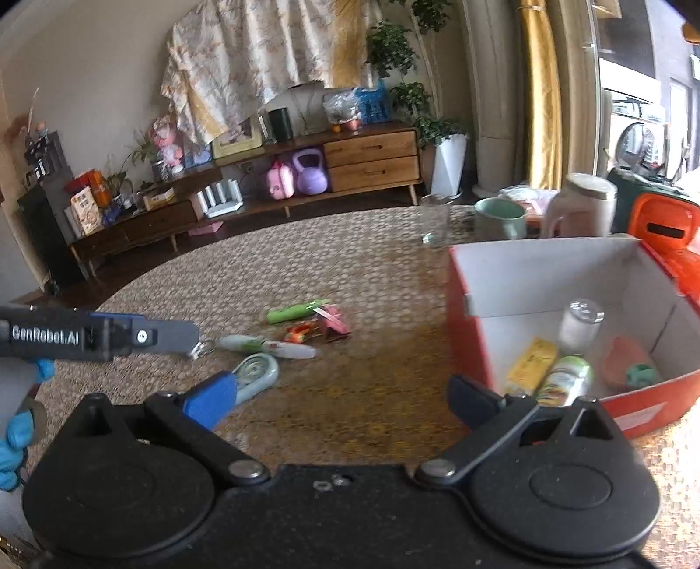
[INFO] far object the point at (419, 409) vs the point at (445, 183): point at (445, 183)
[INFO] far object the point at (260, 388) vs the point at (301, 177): point at (301, 177)
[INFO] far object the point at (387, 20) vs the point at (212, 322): point at (387, 20)
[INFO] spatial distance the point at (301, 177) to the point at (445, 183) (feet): 2.7
